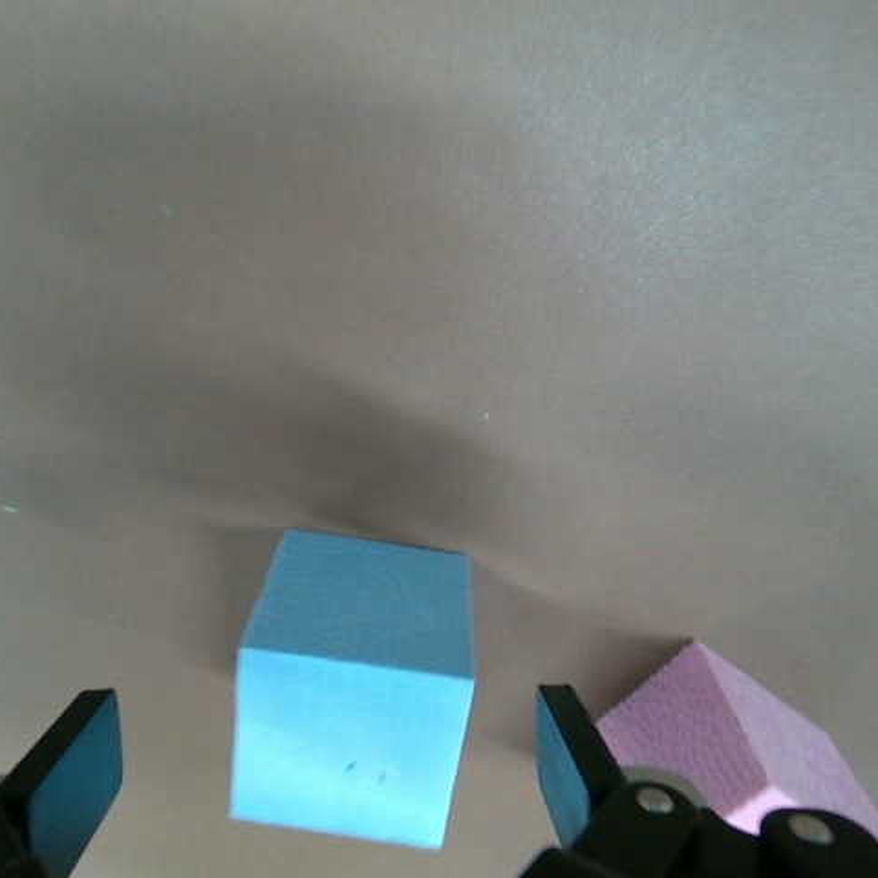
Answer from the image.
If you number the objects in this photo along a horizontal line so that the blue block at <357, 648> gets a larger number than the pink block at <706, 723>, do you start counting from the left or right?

right

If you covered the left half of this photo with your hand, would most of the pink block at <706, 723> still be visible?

yes

